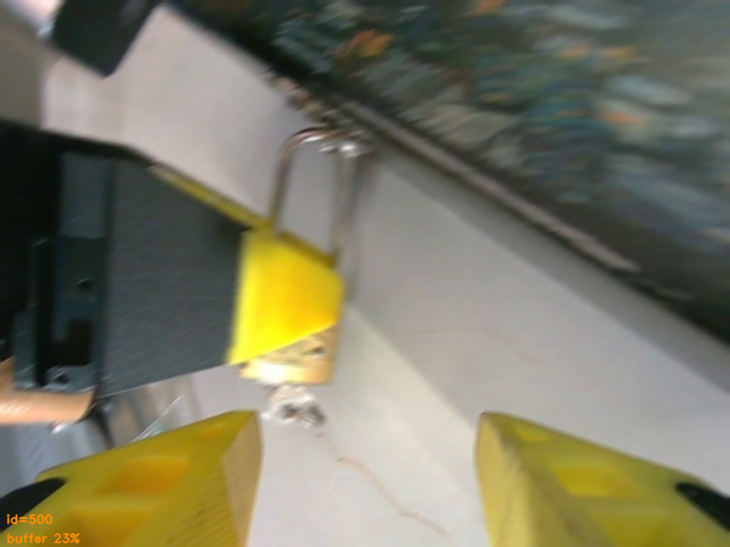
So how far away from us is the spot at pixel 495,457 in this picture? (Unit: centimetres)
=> From the look of it, the spot at pixel 495,457 is 8.1 cm from the camera.
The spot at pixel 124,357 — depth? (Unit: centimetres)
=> The camera sees the spot at pixel 124,357 at a depth of 11.1 cm.
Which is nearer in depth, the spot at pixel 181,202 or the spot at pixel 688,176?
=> Weighing the spot at pixel 181,202 against the spot at pixel 688,176 for camera distance, the nearer is the spot at pixel 181,202.
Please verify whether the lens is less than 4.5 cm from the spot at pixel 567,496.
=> No.
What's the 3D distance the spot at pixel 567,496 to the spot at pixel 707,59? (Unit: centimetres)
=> Going straight from the spot at pixel 567,496 to the spot at pixel 707,59 covers 14.0 cm.
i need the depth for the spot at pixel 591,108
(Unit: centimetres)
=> The spot at pixel 591,108 sits 14.8 cm from the camera.
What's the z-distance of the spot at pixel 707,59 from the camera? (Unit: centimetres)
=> Measured from the camera, the spot at pixel 707,59 is 13.2 cm away.
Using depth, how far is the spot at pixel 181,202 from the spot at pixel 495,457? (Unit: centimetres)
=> The estimated distance from the spot at pixel 495,457 to the spot at pixel 181,202 is 8.8 cm.
